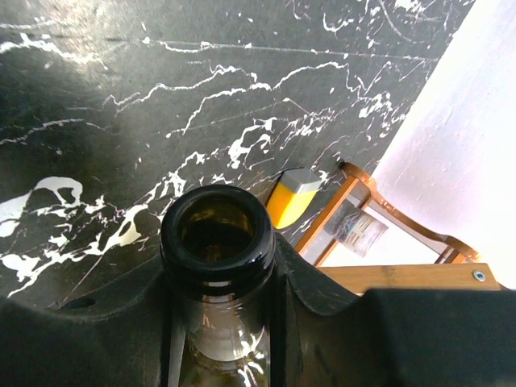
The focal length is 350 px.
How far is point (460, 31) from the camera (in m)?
0.44
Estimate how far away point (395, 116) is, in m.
0.46
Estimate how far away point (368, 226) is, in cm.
48.7
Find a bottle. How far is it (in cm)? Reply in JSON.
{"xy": [217, 227], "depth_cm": 9.9}
